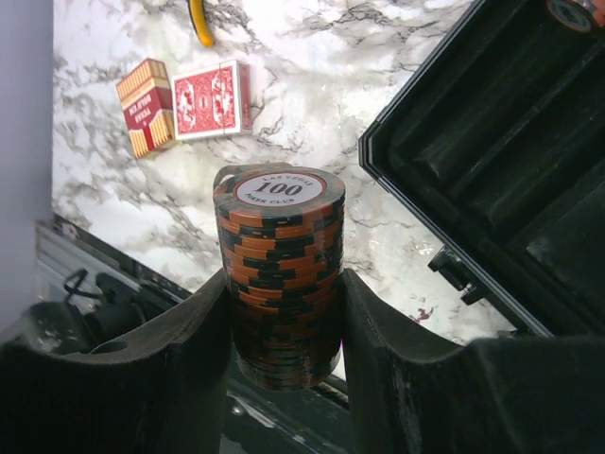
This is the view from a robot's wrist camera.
* **the held chip roll len:** 7.6 cm
* **grip width for the held chip roll:** 3.6 cm
